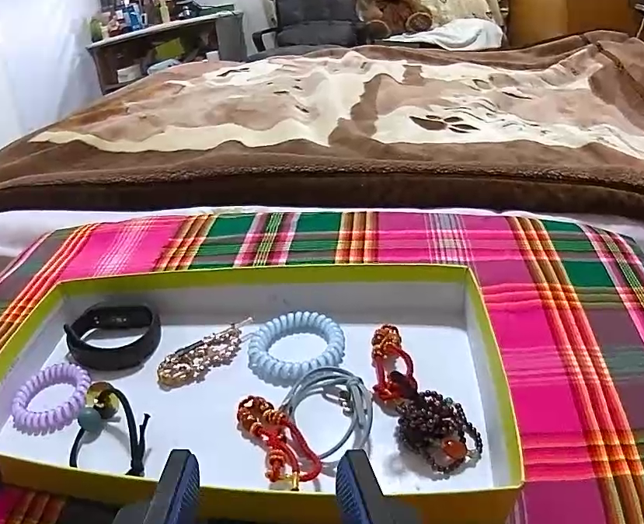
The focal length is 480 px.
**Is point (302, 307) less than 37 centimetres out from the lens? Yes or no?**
yes

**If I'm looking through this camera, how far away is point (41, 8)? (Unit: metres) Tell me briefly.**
In this image, the depth of point (41, 8) is roughly 1.722 metres.

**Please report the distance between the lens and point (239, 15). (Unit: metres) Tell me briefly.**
Point (239, 15) appears at a camera distance of 2.323 metres.

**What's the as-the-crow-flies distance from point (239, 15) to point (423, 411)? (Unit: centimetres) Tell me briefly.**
The Euclidean distance from point (239, 15) to point (423, 411) measures 258.8 centimetres.

